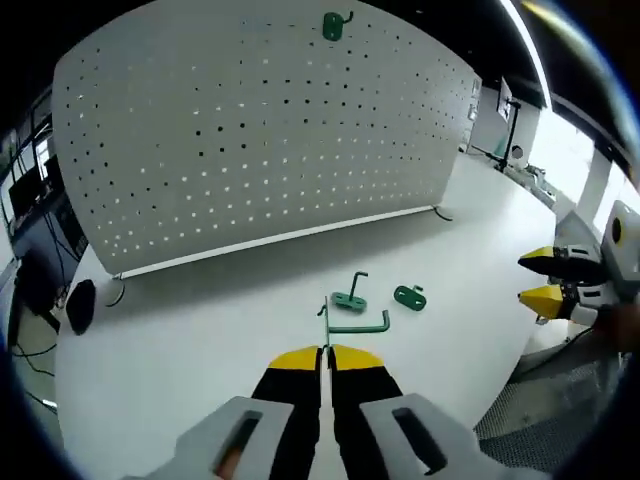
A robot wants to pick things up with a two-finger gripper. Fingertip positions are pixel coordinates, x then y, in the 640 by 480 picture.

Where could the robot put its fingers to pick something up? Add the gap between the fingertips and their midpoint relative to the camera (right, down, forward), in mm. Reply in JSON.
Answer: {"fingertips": [[332, 290], [370, 297]], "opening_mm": 47, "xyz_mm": [36, 58, 252]}

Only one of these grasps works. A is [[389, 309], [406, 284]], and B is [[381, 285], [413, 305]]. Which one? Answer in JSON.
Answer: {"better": "A", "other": "finger_hits_object"}

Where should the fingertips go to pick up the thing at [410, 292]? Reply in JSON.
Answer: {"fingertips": [[386, 286], [430, 314]]}

